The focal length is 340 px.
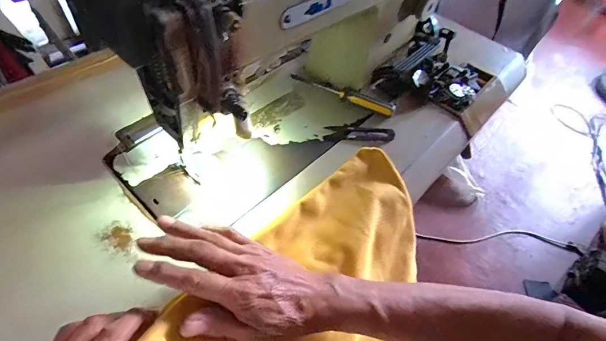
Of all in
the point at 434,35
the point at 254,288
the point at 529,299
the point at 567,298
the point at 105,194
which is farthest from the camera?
the point at 567,298

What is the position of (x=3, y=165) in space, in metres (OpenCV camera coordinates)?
(-0.370, -0.007, 0.414)

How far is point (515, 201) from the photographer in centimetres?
139.8

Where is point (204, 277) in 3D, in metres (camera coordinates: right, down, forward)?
(-0.078, 0.085, 0.265)

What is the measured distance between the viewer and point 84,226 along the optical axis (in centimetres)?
36.7

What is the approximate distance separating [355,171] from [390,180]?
49 mm

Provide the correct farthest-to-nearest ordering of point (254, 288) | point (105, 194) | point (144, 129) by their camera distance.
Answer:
point (144, 129), point (105, 194), point (254, 288)

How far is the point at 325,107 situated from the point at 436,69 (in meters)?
0.22

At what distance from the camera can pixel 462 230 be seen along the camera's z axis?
4.238ft

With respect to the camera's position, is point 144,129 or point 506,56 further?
point 506,56

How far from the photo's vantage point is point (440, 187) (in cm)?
137.1

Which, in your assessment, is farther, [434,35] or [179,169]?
[434,35]

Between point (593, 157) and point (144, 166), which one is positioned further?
point (593, 157)

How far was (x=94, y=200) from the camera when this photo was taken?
0.39 metres

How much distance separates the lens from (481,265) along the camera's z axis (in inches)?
47.87

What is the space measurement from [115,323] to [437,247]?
1.16 metres

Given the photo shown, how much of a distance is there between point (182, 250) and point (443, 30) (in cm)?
56.3

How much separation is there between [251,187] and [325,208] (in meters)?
0.10

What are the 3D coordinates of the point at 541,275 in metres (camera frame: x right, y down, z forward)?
(0.863, 0.379, 1.217)

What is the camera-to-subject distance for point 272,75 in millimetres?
553

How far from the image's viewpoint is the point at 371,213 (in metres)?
0.40

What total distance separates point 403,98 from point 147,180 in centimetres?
40.1

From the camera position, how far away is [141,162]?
42.1 centimetres
